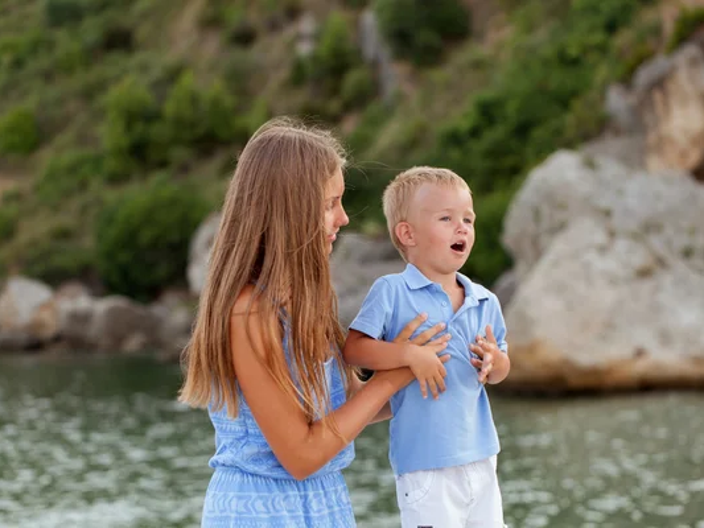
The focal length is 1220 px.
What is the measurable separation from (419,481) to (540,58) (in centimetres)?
3452

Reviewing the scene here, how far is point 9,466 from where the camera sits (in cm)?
1770

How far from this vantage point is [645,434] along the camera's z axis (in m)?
17.0

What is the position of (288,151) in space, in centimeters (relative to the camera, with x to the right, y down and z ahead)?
(-18, -32, 347)

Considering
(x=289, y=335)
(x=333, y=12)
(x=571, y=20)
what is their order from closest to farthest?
(x=289, y=335) < (x=571, y=20) < (x=333, y=12)

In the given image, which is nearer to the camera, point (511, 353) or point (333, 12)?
point (511, 353)

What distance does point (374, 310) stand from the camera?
147 inches

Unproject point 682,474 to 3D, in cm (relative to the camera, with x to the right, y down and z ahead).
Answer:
(387, 247, 1431)

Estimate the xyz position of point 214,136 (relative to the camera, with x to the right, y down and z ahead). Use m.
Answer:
(-6.27, -5.82, 55.90)

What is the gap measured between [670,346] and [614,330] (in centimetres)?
100

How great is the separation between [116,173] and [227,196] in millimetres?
55237

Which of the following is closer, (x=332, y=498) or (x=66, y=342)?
(x=332, y=498)

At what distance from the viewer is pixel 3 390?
27.9 m

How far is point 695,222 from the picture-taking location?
2354cm

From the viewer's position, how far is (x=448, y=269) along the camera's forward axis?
387 centimetres

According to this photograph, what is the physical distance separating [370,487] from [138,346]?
24277 millimetres

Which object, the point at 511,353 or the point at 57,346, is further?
the point at 57,346

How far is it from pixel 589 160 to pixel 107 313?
19.7 meters

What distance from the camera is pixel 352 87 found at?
50658 millimetres

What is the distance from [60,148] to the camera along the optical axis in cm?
6165

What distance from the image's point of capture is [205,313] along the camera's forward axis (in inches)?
135

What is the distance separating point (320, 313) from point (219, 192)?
46.1m

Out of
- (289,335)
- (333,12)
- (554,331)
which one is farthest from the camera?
(333,12)
